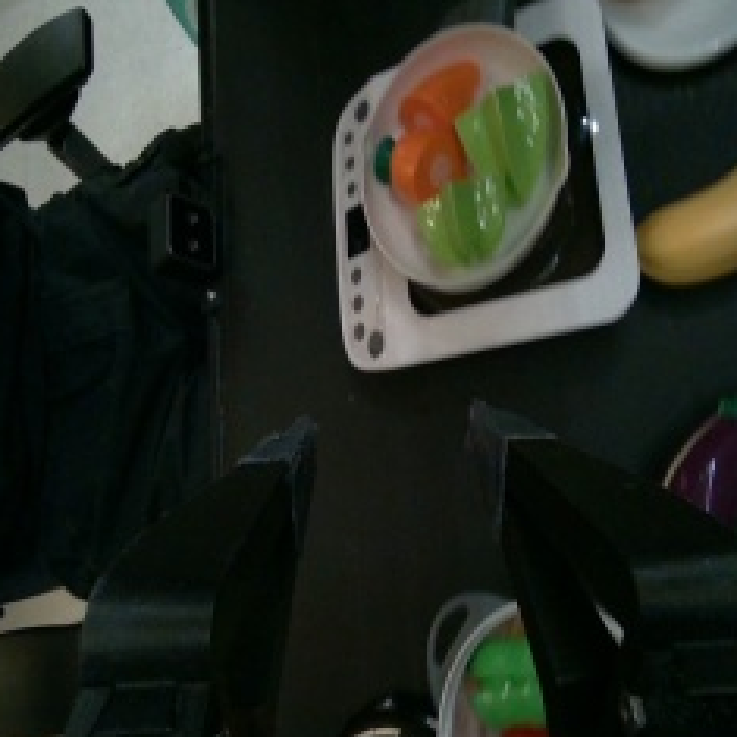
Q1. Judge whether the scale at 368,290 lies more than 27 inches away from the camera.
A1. no

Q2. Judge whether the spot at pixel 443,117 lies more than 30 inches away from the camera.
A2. no

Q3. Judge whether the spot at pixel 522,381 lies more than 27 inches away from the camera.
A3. no

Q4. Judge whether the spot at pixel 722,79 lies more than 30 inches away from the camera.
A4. no

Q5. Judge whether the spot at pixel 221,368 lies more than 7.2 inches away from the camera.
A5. yes

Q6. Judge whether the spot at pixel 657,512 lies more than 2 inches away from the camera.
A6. yes

